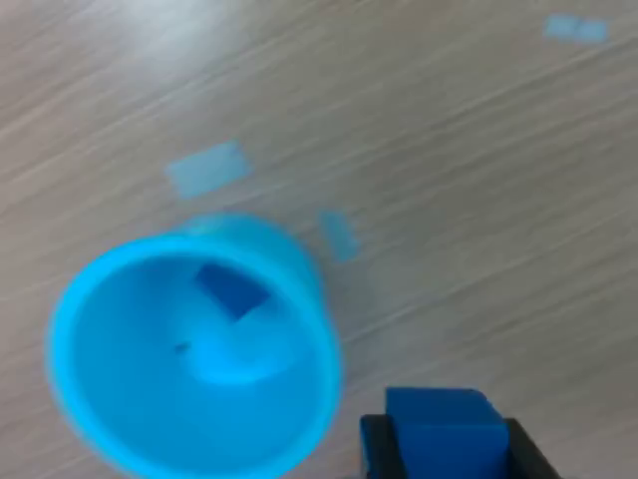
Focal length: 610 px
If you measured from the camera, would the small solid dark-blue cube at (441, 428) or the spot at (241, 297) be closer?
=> That would be the small solid dark-blue cube at (441, 428).
